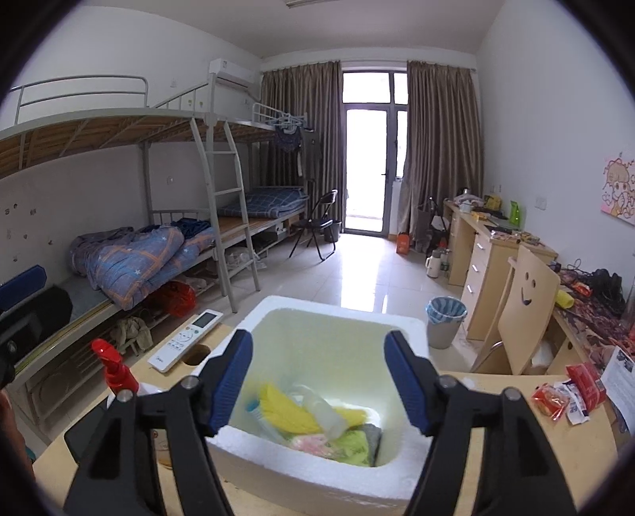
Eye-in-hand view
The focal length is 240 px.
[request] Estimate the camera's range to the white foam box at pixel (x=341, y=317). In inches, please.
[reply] 9.3 in
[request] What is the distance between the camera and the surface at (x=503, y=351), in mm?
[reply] 885 mm
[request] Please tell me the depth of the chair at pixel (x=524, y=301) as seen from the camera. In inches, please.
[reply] 26.1 in
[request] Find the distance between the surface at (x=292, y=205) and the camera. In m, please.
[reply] 3.112 m
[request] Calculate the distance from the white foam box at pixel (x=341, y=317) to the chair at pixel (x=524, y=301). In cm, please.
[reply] 86.6 cm
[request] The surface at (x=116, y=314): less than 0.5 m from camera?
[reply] no
